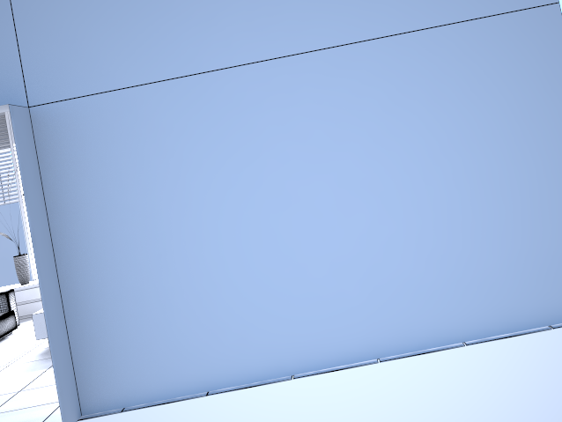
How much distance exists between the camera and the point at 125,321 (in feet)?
18.7

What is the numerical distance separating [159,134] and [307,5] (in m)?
1.41

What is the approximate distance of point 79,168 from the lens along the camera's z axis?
5.64 metres

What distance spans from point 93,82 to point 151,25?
59 cm

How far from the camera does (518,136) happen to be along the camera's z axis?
5455 mm

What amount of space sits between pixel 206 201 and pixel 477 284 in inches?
78.9

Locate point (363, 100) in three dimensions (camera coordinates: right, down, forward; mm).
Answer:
(589, -783, 5495)

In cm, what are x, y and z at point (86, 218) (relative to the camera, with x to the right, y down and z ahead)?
(-139, 5, 566)

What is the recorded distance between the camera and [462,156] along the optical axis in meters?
5.48

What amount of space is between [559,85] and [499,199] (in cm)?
92

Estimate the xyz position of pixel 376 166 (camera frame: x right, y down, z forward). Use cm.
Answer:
(68, -31, 552)

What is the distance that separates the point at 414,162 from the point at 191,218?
164cm

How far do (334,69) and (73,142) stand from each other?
6.40 ft

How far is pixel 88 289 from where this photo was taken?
570 centimetres

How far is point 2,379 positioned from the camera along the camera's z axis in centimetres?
760

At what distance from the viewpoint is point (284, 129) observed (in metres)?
5.54

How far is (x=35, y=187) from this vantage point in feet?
18.2

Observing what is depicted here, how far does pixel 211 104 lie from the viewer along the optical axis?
18.2 feet
